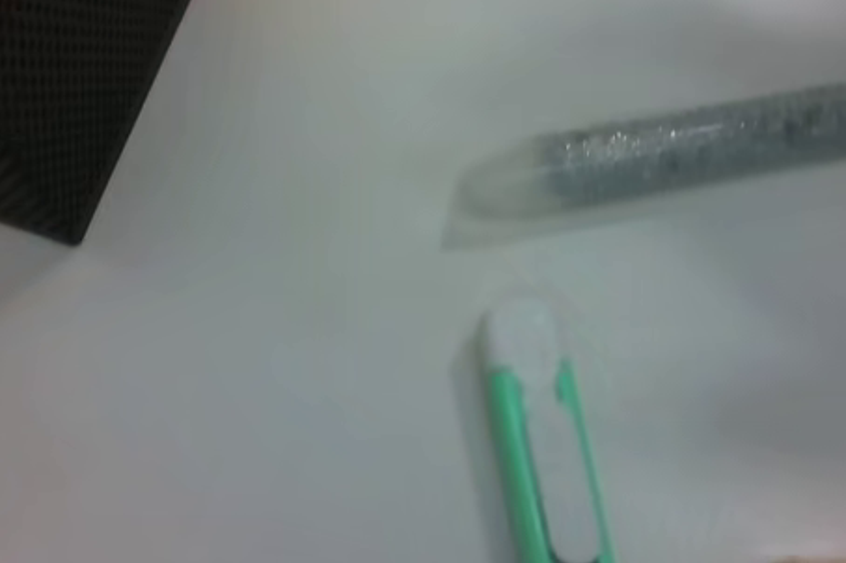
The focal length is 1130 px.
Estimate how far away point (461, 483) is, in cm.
20.8
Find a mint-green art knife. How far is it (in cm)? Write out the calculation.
Pixel: (543, 450)
Edge pixels: (507, 502), (596, 484)
Span in pixels = sqrt((596 - 507)^2 + (502 - 484)^2) = 91 px
True span: about 1.7 cm
Depth = focal length * true span / span in pixels = 1130 * 1.7 / 91 = 21.1 cm
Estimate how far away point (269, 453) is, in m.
0.210
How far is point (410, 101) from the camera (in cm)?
23.5
